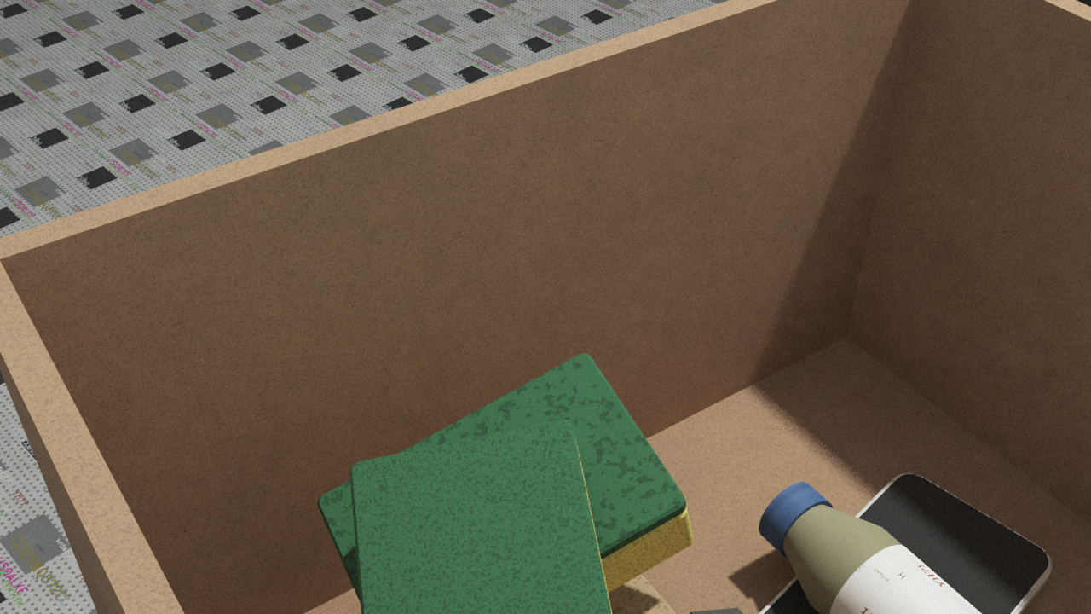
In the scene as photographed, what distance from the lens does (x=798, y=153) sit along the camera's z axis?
1.723 feet

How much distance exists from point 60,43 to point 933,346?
209.0 cm

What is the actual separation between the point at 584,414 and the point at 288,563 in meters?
0.165

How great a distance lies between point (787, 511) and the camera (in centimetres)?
49.5

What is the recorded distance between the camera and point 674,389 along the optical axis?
22.55 inches

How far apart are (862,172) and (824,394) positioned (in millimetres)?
116

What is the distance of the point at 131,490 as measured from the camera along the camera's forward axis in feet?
1.355

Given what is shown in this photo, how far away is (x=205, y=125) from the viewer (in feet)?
6.732

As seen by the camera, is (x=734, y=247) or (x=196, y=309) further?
(x=734, y=247)

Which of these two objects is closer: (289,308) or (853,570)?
(289,308)

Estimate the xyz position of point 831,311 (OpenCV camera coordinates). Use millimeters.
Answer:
(147, 2, 617)

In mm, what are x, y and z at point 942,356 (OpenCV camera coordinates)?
(193, 24, 583)

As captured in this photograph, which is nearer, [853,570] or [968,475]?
[853,570]

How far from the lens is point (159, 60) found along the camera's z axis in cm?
222.7

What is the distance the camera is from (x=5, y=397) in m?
1.547

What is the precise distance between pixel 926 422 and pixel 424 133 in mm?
319

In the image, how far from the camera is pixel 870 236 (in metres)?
0.595
